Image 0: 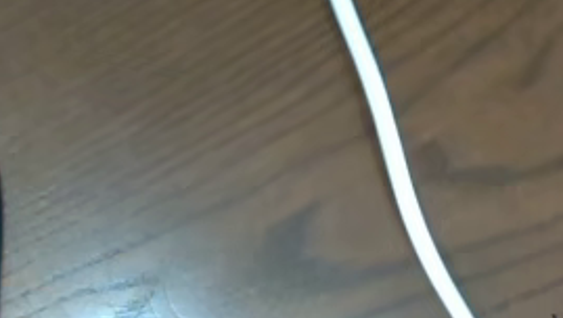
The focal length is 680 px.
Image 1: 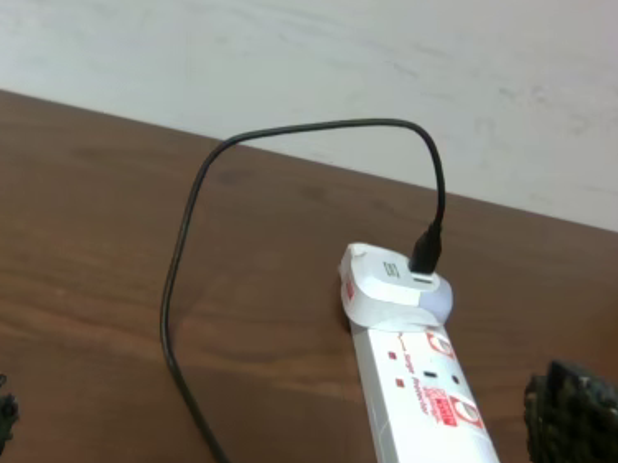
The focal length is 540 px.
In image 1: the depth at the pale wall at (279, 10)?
around 546 mm
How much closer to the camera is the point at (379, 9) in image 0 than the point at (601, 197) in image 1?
415 mm
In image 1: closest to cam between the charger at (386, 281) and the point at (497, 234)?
the charger at (386, 281)
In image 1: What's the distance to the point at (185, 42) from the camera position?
around 553 mm
